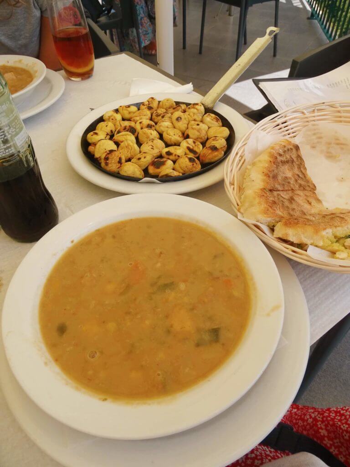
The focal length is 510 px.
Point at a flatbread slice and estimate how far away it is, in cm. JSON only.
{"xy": [277, 205], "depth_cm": 53.0}
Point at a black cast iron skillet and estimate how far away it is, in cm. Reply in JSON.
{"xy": [208, 107], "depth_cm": 70.2}
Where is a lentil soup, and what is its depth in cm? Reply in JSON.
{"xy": [143, 307], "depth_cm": 47.5}
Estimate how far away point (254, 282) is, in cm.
47.9
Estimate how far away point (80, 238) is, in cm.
52.5
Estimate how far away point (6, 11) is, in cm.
98.3
